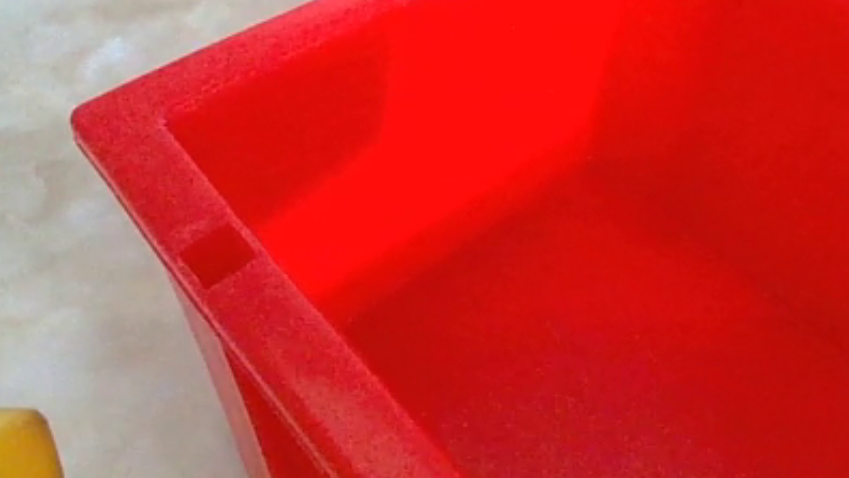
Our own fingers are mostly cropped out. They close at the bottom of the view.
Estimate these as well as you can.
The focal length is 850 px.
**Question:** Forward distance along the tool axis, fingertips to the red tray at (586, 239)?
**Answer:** 9.7 centimeters

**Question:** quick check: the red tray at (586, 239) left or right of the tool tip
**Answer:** right

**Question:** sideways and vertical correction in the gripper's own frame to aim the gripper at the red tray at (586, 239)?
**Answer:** 2.5 centimeters right / 3.2 centimeters down

